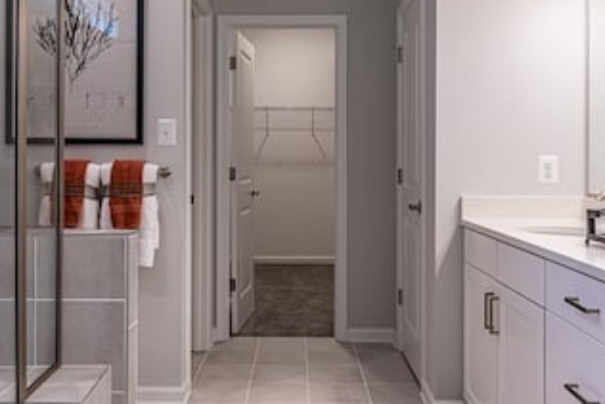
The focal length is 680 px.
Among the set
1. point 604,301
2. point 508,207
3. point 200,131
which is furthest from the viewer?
point 200,131

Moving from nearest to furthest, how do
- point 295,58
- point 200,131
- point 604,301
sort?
1. point 604,301
2. point 200,131
3. point 295,58

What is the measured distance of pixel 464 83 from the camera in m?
2.93

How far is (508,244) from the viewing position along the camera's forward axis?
2341mm

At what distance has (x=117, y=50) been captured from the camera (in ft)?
9.93

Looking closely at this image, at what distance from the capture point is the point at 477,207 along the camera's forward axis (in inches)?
115

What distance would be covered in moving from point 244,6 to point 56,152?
2.29 metres

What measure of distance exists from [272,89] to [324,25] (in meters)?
3.14

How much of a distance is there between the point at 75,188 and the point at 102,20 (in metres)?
0.78

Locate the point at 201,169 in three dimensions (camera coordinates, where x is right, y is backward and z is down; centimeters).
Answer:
(-59, -393, -19)

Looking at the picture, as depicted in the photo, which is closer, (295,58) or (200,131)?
(200,131)

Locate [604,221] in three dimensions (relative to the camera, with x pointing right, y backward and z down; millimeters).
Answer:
(905, -2120, 52)

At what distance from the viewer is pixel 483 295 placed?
8.77ft

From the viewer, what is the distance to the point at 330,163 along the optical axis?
23.9 feet

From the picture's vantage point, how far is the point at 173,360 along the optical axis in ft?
10.4

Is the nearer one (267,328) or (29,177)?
(29,177)

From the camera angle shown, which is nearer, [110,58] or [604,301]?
[604,301]

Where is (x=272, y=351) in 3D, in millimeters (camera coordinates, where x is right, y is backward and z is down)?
(-181, -4071, 863)

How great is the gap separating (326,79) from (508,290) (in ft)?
16.9

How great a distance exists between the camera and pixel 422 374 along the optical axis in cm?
334

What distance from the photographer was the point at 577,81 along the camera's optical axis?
293 cm

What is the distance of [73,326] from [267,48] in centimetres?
547

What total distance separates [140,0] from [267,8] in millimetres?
1283
